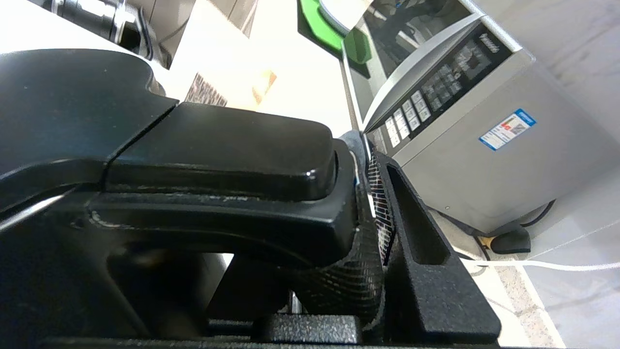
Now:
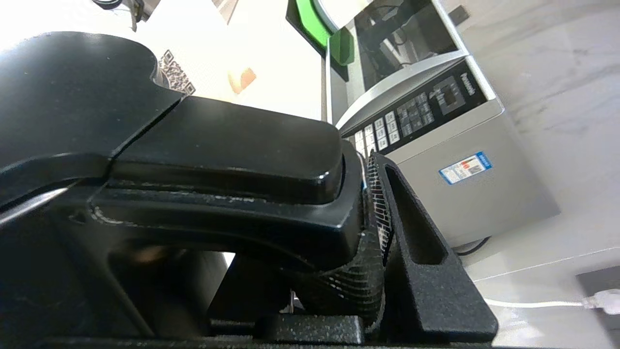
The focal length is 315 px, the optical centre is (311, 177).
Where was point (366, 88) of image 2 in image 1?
[387, 77]
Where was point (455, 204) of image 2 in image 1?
[505, 171]
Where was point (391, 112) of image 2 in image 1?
[417, 92]
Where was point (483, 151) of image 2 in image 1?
[521, 107]
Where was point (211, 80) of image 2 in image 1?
[237, 94]
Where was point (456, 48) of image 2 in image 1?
[470, 13]
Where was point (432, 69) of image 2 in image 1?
[449, 39]
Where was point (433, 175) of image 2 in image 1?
[474, 144]
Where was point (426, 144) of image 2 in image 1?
[458, 114]
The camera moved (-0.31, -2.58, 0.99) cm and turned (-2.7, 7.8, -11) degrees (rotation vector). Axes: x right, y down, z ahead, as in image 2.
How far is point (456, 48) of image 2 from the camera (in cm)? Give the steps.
Same point in image 1: (470, 13)
Lens distortion: small
Corrected for the turn = (470, 13) rotated by (2.7, -7.8, 11) degrees = (450, 33)
Disparity in y = 33 − 48 = -15 px
Pixels from centre = 33 − 177 = -144 px
Depth = (focal length × move down − pixels from centre × move ahead) / disparity = (315 × (-2.58) − (-144) × 0.99) / (-15) = (-812.7 − (-142.56)) / (-15) = -670.14 / (-15) = 44.7 cm
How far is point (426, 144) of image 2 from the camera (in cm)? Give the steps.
Same point in image 1: (458, 114)
Lens distortion: small
Corrected for the turn = (458, 114) rotated by (2.7, -7.8, 11) degrees = (420, 126)
Disparity in y = 126 − 144 = -18 px
Pixels from centre = 126 − 177 = -51 px
Depth = (focal length × move down − pixels from centre × move ahead) / disparity = (315 × (-2.58) − (-51) × 0.99) / (-18) = (-812.7 − (-50.49)) / (-18) = -762.21 / (-18) = 42.3 cm
